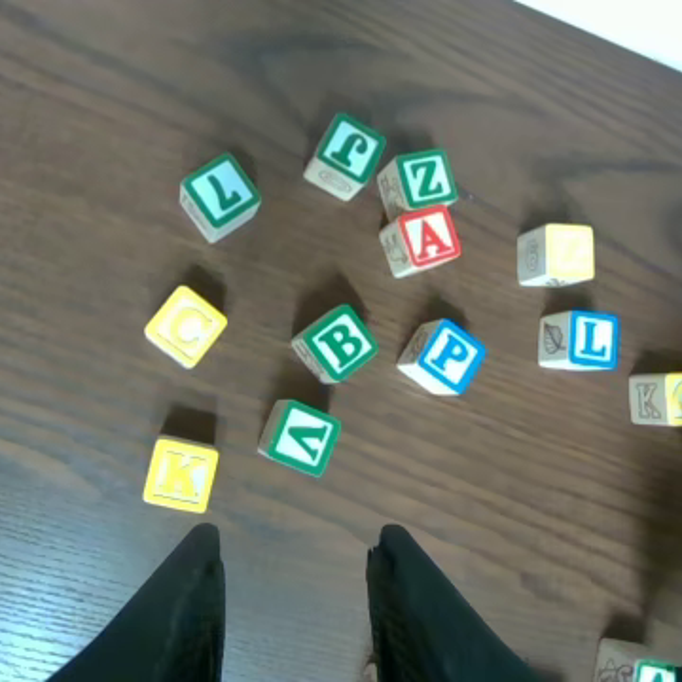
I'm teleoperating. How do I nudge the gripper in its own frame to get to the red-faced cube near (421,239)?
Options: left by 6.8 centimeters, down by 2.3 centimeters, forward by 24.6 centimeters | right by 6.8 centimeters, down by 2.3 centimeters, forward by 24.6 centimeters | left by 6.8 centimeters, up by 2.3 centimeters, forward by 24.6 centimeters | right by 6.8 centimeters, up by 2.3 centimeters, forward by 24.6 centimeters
right by 6.8 centimeters, down by 2.3 centimeters, forward by 24.6 centimeters
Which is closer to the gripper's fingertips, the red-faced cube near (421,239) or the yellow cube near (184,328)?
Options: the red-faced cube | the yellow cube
the yellow cube
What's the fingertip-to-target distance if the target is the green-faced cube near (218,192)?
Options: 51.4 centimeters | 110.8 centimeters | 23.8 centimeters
23.8 centimeters
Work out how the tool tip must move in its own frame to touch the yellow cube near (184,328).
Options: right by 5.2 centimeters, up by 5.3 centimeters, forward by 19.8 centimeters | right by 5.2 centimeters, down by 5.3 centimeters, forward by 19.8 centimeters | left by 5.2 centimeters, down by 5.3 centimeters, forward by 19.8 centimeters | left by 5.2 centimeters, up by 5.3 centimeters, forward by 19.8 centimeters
left by 5.2 centimeters, down by 5.3 centimeters, forward by 19.8 centimeters
